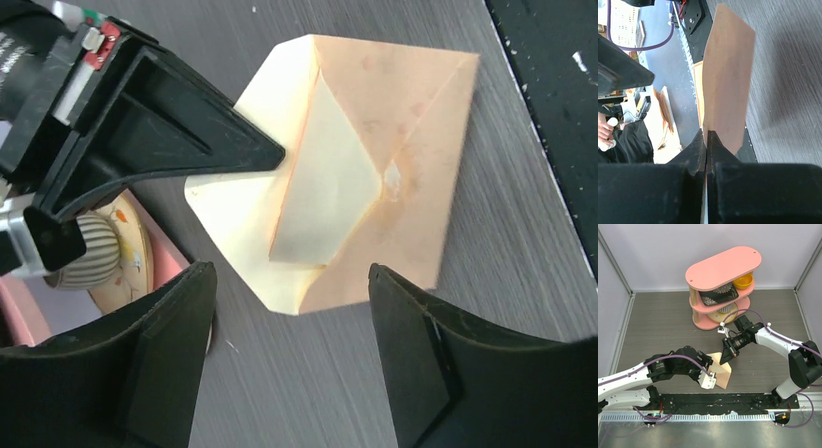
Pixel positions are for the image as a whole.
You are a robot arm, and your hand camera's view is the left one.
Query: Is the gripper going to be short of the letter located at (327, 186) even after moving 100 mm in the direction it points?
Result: no
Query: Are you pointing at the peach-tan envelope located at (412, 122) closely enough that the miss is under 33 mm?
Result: no
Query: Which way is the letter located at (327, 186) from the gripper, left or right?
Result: right
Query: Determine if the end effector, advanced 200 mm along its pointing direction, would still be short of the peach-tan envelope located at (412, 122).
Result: no
